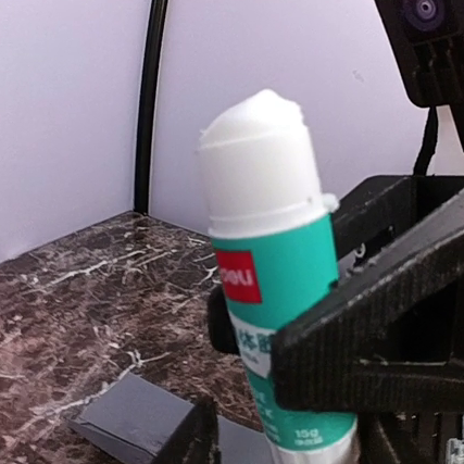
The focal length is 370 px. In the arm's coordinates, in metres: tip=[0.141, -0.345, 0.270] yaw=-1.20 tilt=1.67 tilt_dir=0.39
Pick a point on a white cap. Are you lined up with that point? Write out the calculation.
White cap: at (262, 187)
Going straight down, the gripper lands at: (290, 411)
Error right in the picture: about -0.015 m
Error up in the picture: about -0.011 m, ignoring height (the point only appears above the landing spot because of the viewpoint)
Picture right, in the arm's axes = (cos(yaw), sin(yaw)) = (cos(-1.20), sin(-1.20)) = (0.362, -0.932)
Picture up, in the arm's axes = (-sin(yaw), cos(yaw)) = (0.932, 0.362)
Move = error right * picture right + error up * picture up = -0.015 * (0.362, -0.932) + (-0.011) * (0.932, 0.362) = (-0.016, 0.010) m
New position = tip + move = (0.141, -0.345) + (-0.016, 0.010) = (0.125, -0.335) m
Length of the move = sqrt((-0.016)^2 + 0.010^2) = 0.019 m
Lined up (within 0.02 m)? 0.019 < 0.02, so yes
